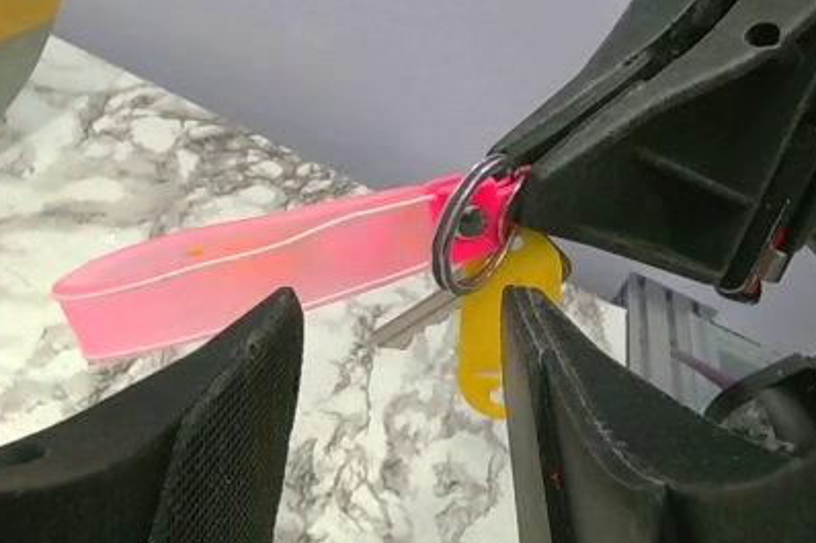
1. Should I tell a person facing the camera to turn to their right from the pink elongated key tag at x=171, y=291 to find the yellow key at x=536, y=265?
No.
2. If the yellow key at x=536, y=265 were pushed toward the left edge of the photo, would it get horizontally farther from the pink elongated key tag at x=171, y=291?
No.
